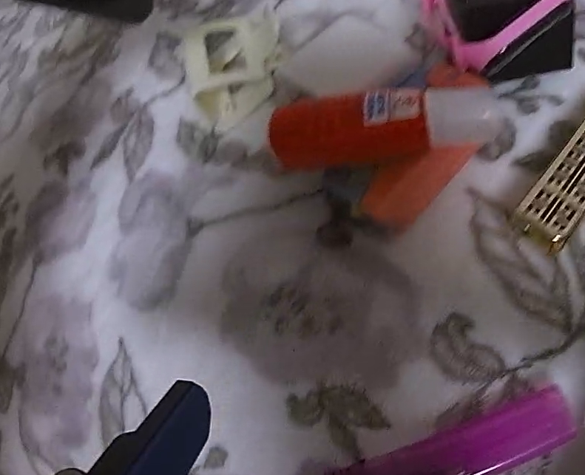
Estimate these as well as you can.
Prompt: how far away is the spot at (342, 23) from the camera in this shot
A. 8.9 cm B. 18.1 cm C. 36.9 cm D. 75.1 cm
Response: B

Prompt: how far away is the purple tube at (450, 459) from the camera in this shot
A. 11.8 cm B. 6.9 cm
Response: A

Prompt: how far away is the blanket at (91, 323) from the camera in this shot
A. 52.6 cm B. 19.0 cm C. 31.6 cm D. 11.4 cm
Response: B

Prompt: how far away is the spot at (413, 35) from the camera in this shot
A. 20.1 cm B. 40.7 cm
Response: A

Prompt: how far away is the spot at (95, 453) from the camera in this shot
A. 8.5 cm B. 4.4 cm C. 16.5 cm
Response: C

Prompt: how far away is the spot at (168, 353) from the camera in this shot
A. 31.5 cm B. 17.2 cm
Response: B

